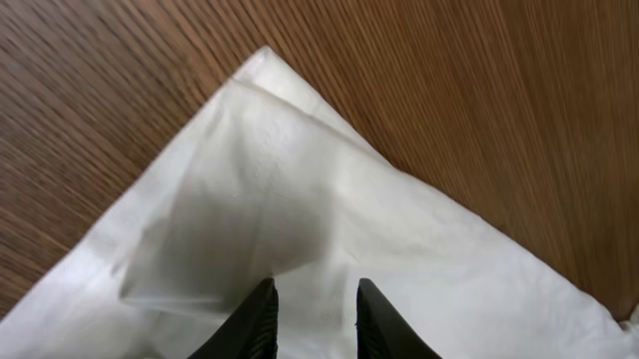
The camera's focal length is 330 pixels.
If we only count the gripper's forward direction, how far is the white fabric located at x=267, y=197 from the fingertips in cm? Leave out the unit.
3.7
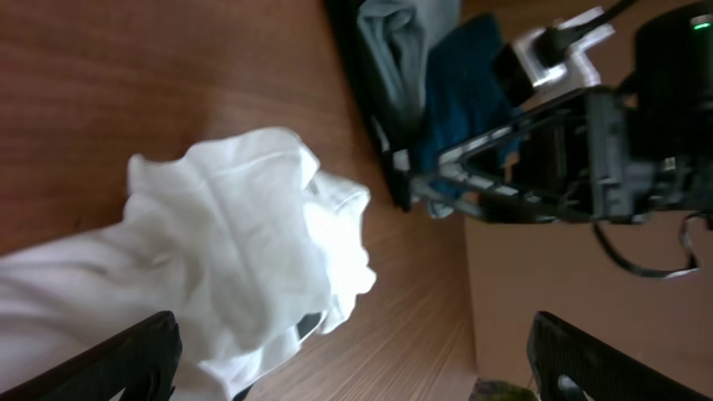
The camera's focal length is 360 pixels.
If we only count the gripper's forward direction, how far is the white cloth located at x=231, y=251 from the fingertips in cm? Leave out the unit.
9.0
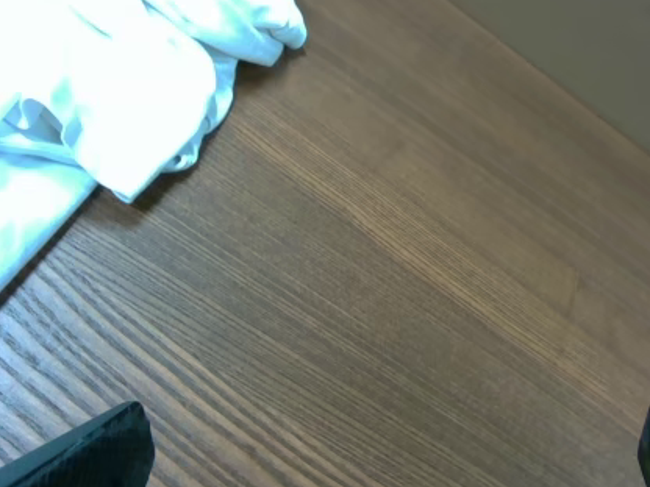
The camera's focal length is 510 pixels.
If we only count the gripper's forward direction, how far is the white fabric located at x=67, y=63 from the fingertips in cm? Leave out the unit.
16.7
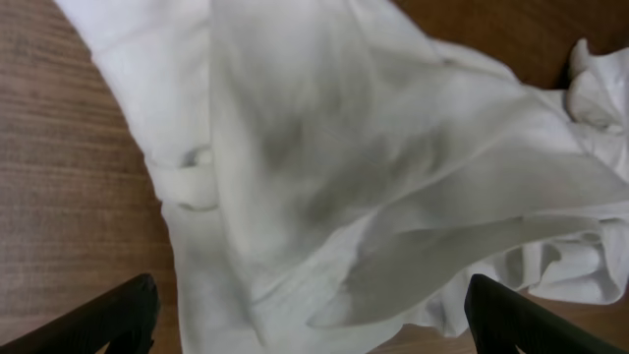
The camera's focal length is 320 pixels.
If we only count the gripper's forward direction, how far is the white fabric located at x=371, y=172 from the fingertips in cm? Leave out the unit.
4.5
